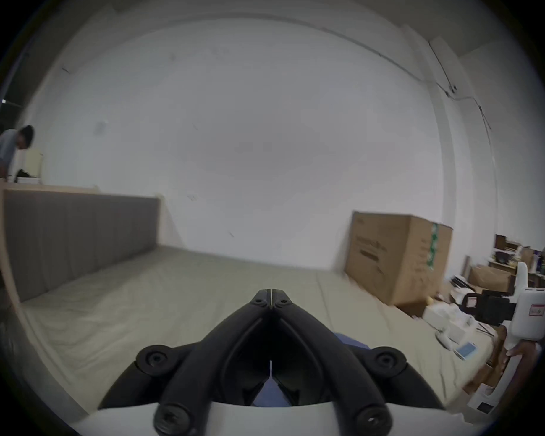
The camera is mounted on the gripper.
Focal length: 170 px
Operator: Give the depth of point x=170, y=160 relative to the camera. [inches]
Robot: Around 44.0 inches.
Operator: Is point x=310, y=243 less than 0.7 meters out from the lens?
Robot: No.
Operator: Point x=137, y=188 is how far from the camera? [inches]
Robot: Around 43.2 inches.
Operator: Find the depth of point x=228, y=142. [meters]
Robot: Around 1.157 meters.
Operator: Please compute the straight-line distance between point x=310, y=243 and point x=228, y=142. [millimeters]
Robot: Around 999 millimeters.
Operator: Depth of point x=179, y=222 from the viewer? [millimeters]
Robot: Around 1162 millimeters.
